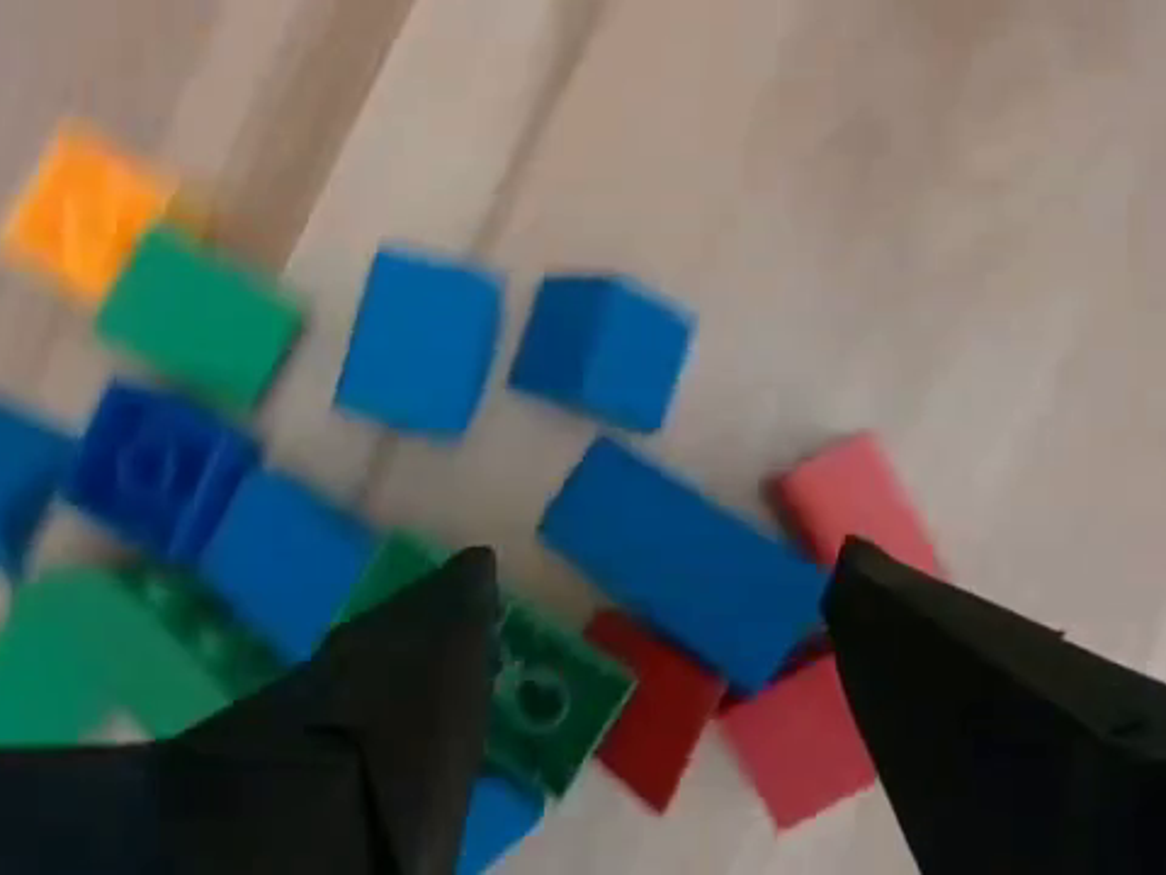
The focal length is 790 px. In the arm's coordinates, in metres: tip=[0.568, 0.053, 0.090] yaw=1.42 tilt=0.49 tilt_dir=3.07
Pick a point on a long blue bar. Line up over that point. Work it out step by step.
Long blue bar: at (681, 560)
Spot straight below the gripper: (644, 564)
Offset right in the image ~ 0.008 m
Offset up in the image ~ 0.001 m
Image right, in the arm's axes = (cos(yaw), sin(yaw)) = (cos(1.42), sin(1.42)) = (0.150, 0.989)
Image up, in the arm's axes = (-sin(yaw), cos(yaw)) = (-0.989, 0.150)
Move = offset right * image right + offset up * image up = 0.008 * (0.150, 0.989) + 0.001 * (-0.989, 0.150) = (0.000, 0.008) m
New position = tip + move = (0.568, 0.053) + (0.000, 0.008) = (0.568, 0.061) m
Length of the move = sqrt(0.000**2 + 0.008**2) = 0.008 m
Lined up to begin with (within 0.02 m)? 0.008 < 0.02, so yes
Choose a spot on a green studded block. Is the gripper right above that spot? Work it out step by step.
Green studded block: at (547, 693)
Spot straight below the gripper: (644, 564)
Offset right in the image ~ -0.021 m
Offset up in the image ~ -0.027 m
Image right, in the arm's axes = (cos(yaw), sin(yaw)) = (cos(1.42), sin(1.42)) = (0.150, 0.989)
Image up, in the arm's axes = (-sin(yaw), cos(yaw)) = (-0.989, 0.150)
Move = offset right * image right + offset up * image up = -0.021 * (0.150, 0.989) + (-0.027) * (-0.989, 0.150) = (0.024, -0.025) m
New position = tip + move = (0.568, 0.053) + (0.024, -0.025) = (0.592, 0.028) m
Length of the move = sqrt(0.024**2 + (-0.025)**2) = 0.035 m
Lined up (within 0.02 m)? 0.035 >= 0.02, so no
